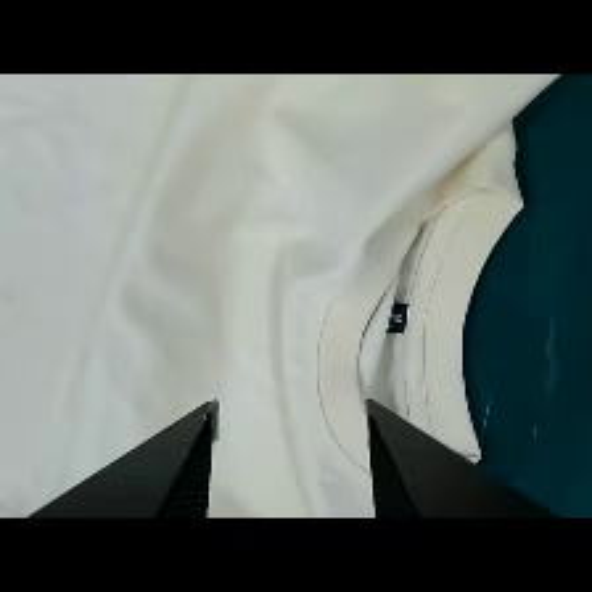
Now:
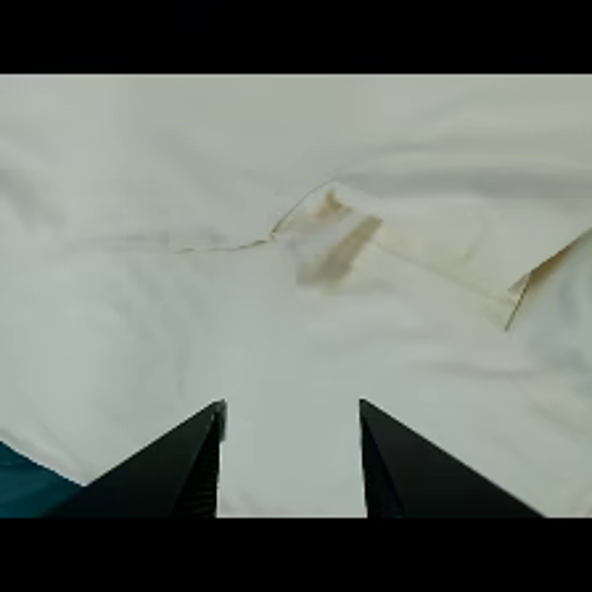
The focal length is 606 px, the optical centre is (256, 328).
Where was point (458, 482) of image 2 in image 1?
on the gripper
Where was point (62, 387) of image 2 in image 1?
out of view
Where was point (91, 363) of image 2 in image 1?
out of view
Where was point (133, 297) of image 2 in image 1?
out of view
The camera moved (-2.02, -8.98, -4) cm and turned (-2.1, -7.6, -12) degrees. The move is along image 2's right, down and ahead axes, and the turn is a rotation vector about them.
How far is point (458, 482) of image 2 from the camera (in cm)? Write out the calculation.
In image 1: it moves with the camera, so can't triangulate
Depth by eye ≈ 11.4 cm
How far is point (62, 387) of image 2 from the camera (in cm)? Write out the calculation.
In image 1: out of view, so can't triangulate
Depth by eye ≈ 51.1 cm
